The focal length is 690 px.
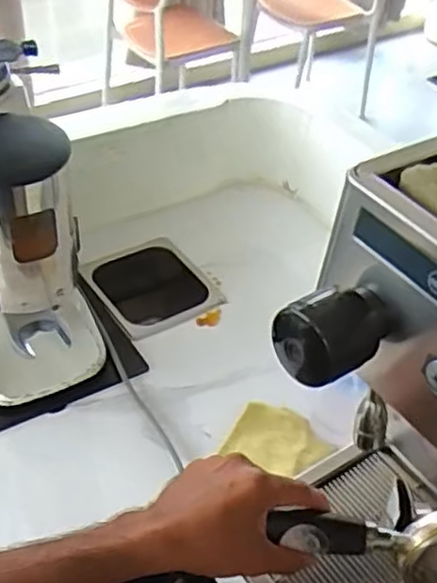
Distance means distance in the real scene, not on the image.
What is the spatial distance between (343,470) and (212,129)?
61.0 centimetres

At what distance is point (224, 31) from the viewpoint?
7.908 feet

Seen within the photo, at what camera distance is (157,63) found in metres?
2.345

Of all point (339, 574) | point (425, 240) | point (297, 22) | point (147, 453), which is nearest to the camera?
point (425, 240)

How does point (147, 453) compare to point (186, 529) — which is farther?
point (147, 453)

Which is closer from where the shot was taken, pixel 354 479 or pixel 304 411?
pixel 354 479

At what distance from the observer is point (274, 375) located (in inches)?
34.81

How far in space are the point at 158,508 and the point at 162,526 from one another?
1.7 centimetres

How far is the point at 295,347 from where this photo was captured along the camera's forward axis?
39.7 cm

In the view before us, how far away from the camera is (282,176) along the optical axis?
1157 millimetres

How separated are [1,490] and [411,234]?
1.892 feet

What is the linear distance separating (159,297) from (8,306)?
0.983ft

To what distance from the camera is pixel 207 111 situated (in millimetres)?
1068

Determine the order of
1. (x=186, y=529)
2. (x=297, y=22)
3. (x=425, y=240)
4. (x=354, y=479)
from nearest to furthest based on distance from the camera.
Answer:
(x=425, y=240) → (x=186, y=529) → (x=354, y=479) → (x=297, y=22)

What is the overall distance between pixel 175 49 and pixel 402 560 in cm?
207.7

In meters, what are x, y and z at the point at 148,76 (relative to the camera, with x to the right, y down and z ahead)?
(-0.240, -0.709, 2.422)

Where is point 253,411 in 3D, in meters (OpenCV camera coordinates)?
(0.042, 0.145, 0.819)

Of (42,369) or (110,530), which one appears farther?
(42,369)

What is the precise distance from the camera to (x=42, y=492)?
0.766 m

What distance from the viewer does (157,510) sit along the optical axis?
470mm

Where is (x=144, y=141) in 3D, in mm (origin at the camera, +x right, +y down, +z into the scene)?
(-109, -213, 1034)

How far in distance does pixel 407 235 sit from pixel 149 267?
662 mm

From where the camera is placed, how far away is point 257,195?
1158mm
